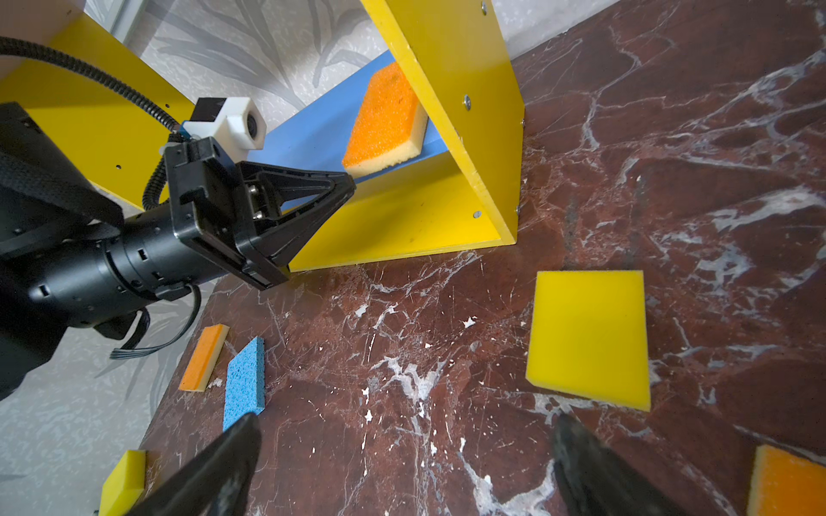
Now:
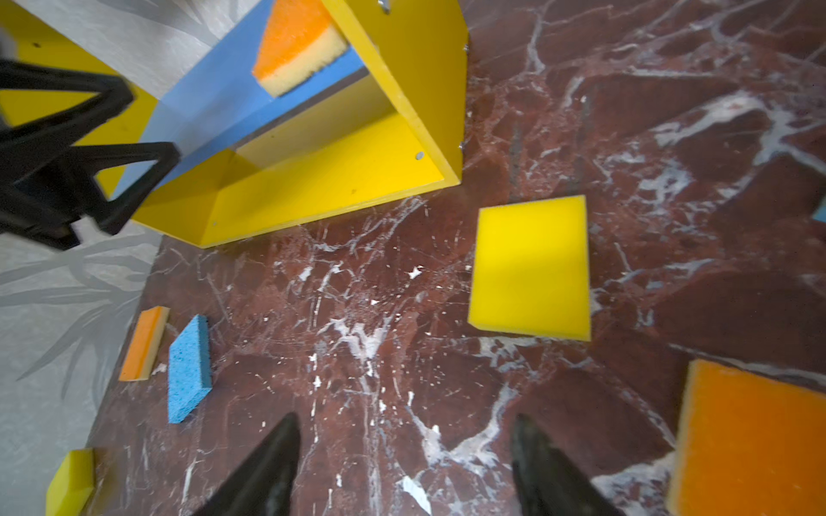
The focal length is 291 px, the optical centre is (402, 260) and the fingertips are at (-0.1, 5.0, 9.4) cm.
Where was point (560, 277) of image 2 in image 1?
[618, 345]
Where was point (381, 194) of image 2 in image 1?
[438, 245]
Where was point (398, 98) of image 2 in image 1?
[472, 174]
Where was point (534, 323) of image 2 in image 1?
[593, 387]
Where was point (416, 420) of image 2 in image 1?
[467, 467]
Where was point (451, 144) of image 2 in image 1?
[509, 208]
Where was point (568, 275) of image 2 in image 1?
[627, 344]
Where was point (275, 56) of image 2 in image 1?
[362, 152]
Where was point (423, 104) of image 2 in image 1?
[489, 176]
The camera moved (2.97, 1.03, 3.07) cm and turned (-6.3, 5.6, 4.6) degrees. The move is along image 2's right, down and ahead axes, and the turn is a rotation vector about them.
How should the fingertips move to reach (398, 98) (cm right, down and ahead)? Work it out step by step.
Match in image 1: (472, 174)
Lens distortion: small
Corrected for the turn = (472, 174) rotated by (6.3, -5.6, -4.6) degrees = (436, 135)
Parallax in x = 436 − 398 = 38 px
Pixels from centre = 436 − 402 = 34 px
Depth = (focal length × move right − pixels from centre × move ahead) / parallax = (291 × 2.97 − 34 × 3.07) / 38 = (864.27 − 104.38) / 38 = 759.89 / 38 = 20.0 cm
Right of the camera ≈ -0.3 cm
Down from the camera ≈ -10.5 cm
Offset = (right, down, depth) − fingertips = (-0.3, -10.5, 20.0) − (-0.1, 5.0, 9.4) = (-0.2, -15.5, 10.6) cm
Would the fingertips close on that exact spot? no
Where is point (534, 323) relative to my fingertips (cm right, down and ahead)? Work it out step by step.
Match in image 1: (593, 387)
Lens distortion: small
Corrected for the turn = (593, 387) rotated by (6.3, -5.6, -4.6) degrees = (556, 332)
Parallax in x = 556 − 534 = 22 px
Pixels from centre = 556 − 402 = 154 px
Depth = (focal length × move right − pixels from centre × move ahead) / parallax = (291 × 2.97 − 154 × 3.07) / 22 = (864.27 − 472.78) / 22 = 391.49 / 22 = 17.8 cm
Right of the camera ≈ 8.1 cm
Down from the camera ≈ 3.6 cm
Offset = (right, down, depth) − fingertips = (8.1, 3.6, 17.8) − (-0.1, 5.0, 9.4) = (8.2, -1.4, 8.4) cm
Would the fingertips close on that exact spot? no
